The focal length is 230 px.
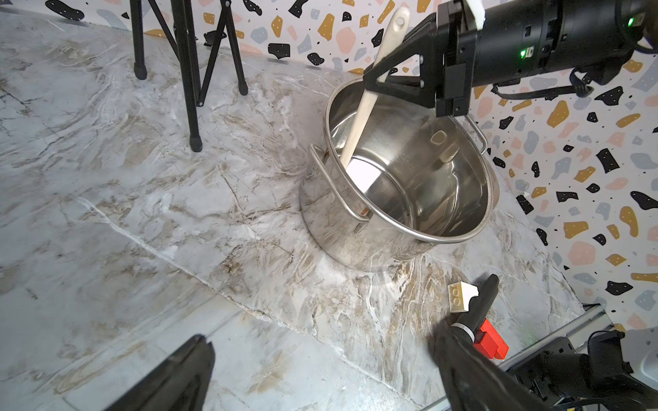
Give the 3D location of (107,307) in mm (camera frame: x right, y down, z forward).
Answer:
(-252, 100, 266)

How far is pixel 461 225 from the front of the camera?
0.331 metres

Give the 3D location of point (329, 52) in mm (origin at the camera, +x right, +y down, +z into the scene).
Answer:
(13, -409, 622)

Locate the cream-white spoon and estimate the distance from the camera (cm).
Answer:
[363,117], 28.8 cm

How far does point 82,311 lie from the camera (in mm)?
257

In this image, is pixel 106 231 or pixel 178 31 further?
pixel 106 231

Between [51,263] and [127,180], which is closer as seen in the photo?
[51,263]

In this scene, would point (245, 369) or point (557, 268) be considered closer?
point (245, 369)

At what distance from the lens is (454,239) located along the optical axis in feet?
0.863

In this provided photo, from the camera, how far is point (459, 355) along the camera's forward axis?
7.9cm

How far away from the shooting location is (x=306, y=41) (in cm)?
58.4

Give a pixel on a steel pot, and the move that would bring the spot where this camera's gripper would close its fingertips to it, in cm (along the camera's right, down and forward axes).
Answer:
(328, 227), offset (0.4, -3.3, 24.0)

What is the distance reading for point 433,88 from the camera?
22.6 cm

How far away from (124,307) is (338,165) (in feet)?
0.963

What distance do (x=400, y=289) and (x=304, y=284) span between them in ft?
0.573

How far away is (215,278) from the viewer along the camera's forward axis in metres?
0.316

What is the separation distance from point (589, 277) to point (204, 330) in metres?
0.887

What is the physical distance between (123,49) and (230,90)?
0.188 metres

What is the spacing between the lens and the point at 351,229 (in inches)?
11.67
